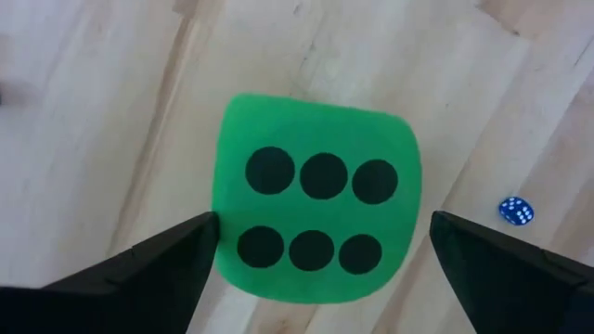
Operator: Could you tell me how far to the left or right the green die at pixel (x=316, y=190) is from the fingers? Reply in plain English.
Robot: Best guess: 0.4 centimetres to the left.
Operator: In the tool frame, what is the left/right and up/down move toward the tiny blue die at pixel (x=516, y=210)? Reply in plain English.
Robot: To line the gripper up with the tiny blue die at pixel (x=516, y=210) in its own frame, it should move 13.3 centimetres to the right and 3.7 centimetres down.
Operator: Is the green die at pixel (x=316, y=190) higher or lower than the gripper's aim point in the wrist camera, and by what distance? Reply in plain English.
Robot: Nudge it 1.5 centimetres up.
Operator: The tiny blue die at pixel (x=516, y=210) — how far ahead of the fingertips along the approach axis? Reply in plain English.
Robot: The tiny blue die at pixel (x=516, y=210) is 8.0 centimetres ahead.
